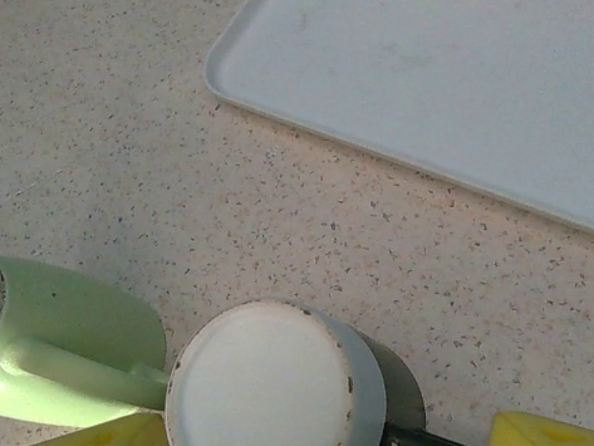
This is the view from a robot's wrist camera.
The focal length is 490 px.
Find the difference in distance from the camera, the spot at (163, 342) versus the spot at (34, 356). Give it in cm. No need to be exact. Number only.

9

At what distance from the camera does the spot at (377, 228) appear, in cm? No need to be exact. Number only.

28

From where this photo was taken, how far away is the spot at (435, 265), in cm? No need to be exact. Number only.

26

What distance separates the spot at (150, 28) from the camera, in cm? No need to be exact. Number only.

43

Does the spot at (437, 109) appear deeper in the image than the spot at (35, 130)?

No

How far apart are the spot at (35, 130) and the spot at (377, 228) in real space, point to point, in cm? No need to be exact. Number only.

31

